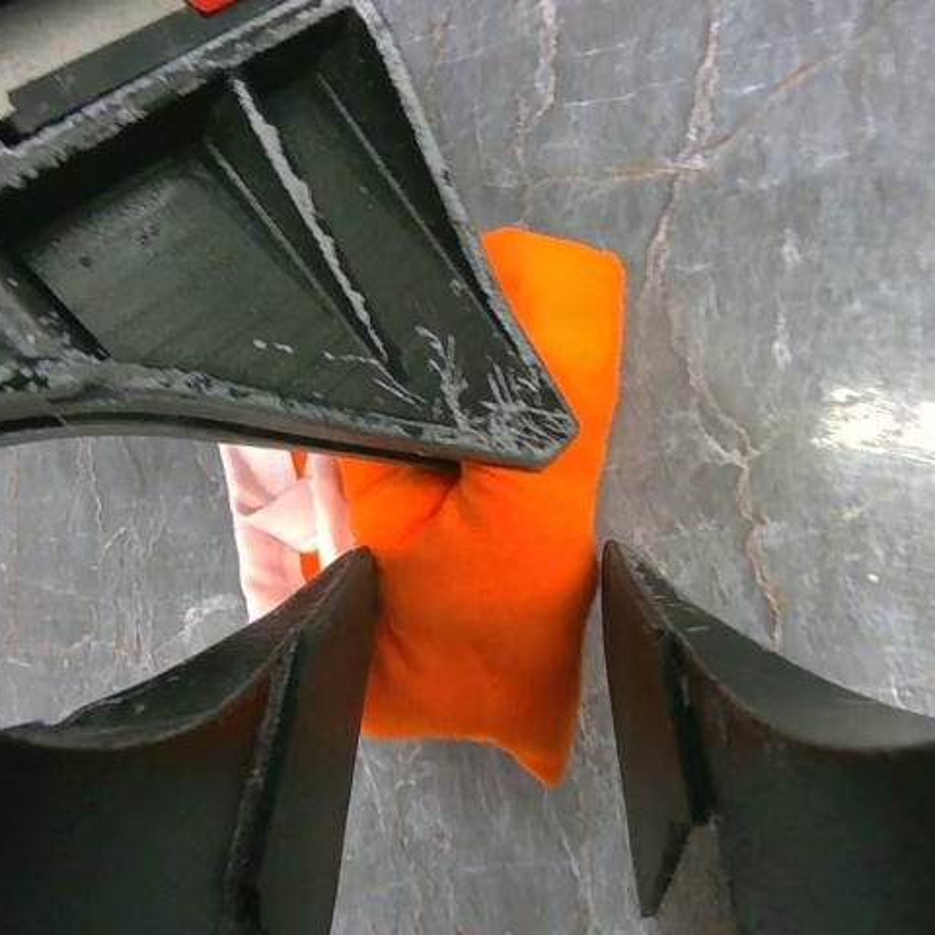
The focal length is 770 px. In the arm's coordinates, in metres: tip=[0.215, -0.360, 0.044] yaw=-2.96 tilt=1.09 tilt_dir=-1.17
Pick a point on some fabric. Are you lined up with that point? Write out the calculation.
Fabric: pixel (484, 550)
Going straight down, the gripper lands at: (489, 565)
Gap right in the image ≈ 0.003 m
Gap up in the image ≈ 0.002 m
Image right, in the arm's axes = (cos(yaw), sin(yaw)) = (cos(-2.96), sin(-2.96)) = (-0.984, -0.181)
Image up, in the arm's axes = (-sin(yaw), cos(yaw)) = (0.181, -0.984)
Move = gap right × image right + gap up × image up = 0.003 × (-0.984, -0.181) + 0.002 × (0.181, -0.984) = (-0.003, -0.003) m
Target = tip + move = (0.215, -0.360) + (-0.003, -0.003) = (0.212, -0.363) m
Distance to move = √((-0.003)² + (-0.003)²) = 0.004 m
Lined up (within 0.02 m)? 0.004 < 0.02, so yes
